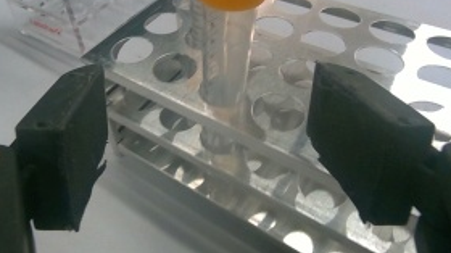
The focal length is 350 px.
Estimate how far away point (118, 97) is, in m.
0.178
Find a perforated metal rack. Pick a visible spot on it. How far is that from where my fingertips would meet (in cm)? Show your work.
Where the fingertips would meet: at (211, 112), depth ≈ 11.2 cm
Perforated metal rack: at (239, 155), depth ≈ 14.8 cm
Forward = object depth − fingertip depth = 14.8 − 11.2 = 3.6 cm
Right of the fingertips ≈ 1.5 cm
Down from the fingertips ≈ 2.0 cm
Total distance = √(forward² + right² + down²) = √(3.6² + 1.5² + 2.0²) = 4.4 cm
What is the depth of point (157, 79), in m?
0.144
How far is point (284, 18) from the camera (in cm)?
16.6
